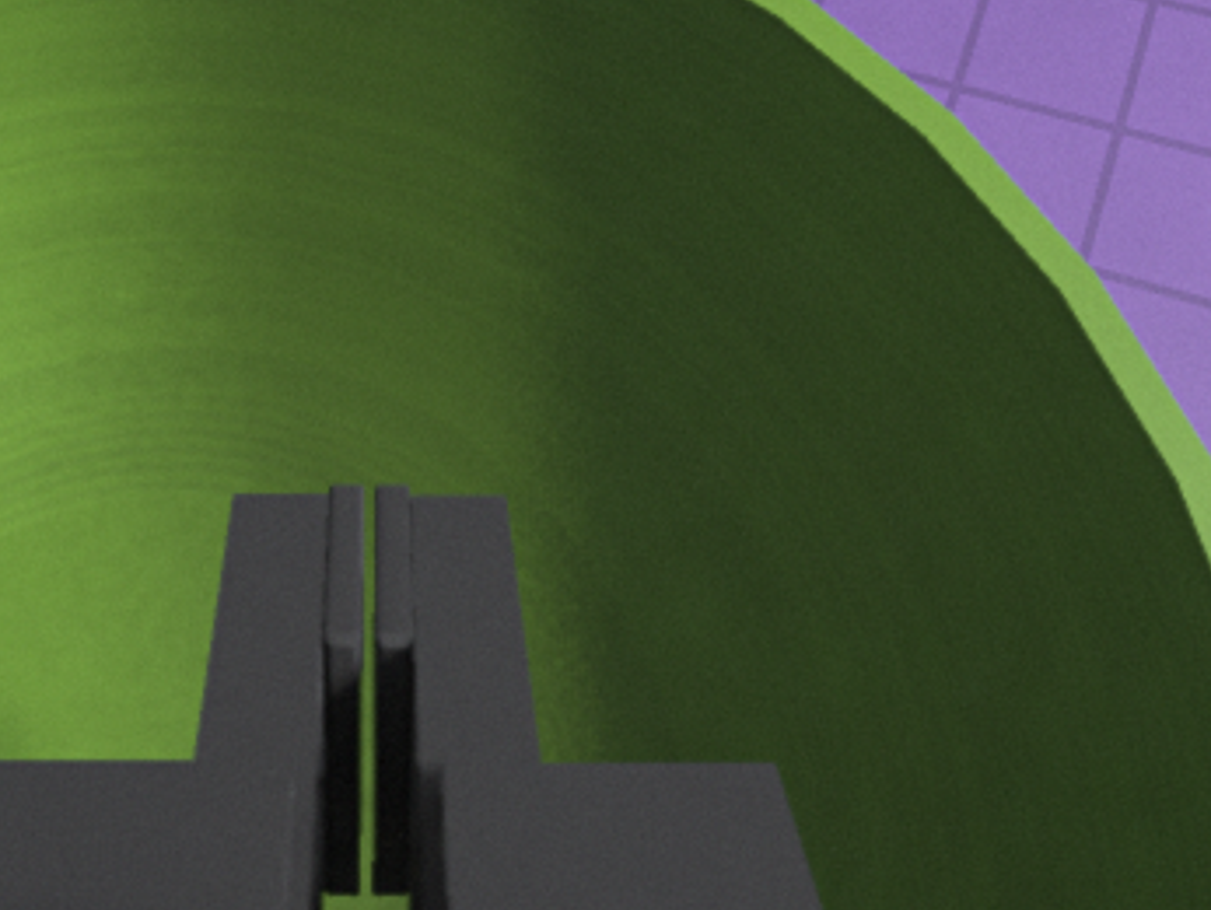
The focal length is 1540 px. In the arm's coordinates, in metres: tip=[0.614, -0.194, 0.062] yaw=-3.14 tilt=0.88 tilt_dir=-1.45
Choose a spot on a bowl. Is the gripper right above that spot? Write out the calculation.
Bowl: pixel (127, 250)
Spot straight below the gripper: (446, 724)
Error right in the picture ≈ -0.034 m
Error up in the picture ≈ 0.050 m
Picture right, in the arm's axes = (cos(yaw), sin(yaw)) = (cos(-3.14), sin(-3.14)) = (-1.000, -0.002)
Picture up, in the arm's axes = (-sin(yaw), cos(yaw)) = (0.002, -1.000)
Move = error right × picture right + error up × picture up = -0.034 × (-1.000, -0.002) + 0.050 × (0.002, -1.000) = (0.034, -0.050) m
Goal = tip + move = (0.614, -0.194) + (0.034, -0.050) = (0.648, -0.244) m
Distance to move = √(0.034² + (-0.050)²) = 0.060 m
Lined up (within 0.02 m)? 0.060 ≥ 0.02, so no
